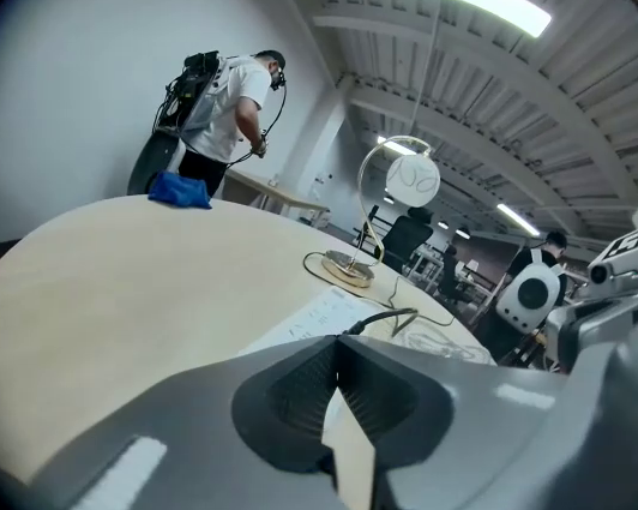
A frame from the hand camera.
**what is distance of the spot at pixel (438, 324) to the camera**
1.3 feet

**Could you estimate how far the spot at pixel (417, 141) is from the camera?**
1.1 feet

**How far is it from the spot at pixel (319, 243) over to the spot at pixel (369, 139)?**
14.7 feet

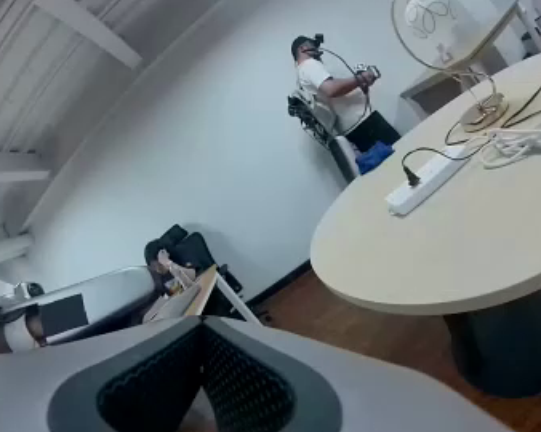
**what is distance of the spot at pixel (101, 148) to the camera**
6.8 feet

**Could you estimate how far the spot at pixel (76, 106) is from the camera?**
6.2 feet

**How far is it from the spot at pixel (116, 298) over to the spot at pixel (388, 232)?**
1.7 feet

